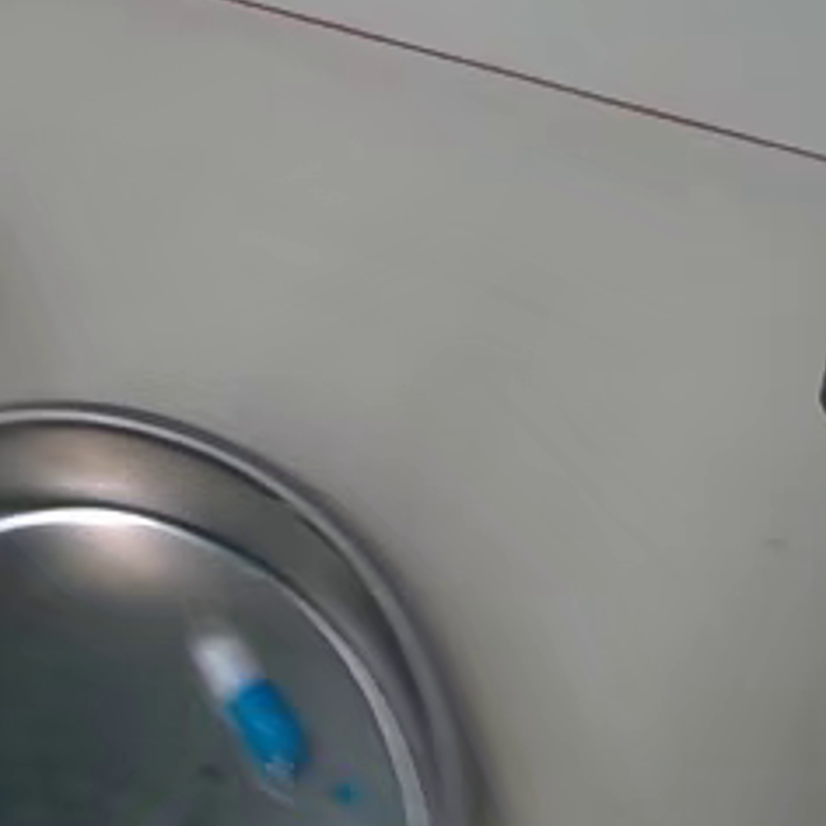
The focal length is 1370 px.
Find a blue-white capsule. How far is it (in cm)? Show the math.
Pixel: (257, 708)
Edge pixels: (206, 632), (295, 770)
Size in the image = √((295 − 206)² + (770 − 632)²) = 164 px
Physical size ≈ 2.2 cm
Distance = focal length × physical size ÷ size in the image = 1370 × 2.2 ÷ 164 = 18.4 cm
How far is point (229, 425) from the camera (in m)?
0.210
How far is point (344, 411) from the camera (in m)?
0.211
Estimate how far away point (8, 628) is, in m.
0.191
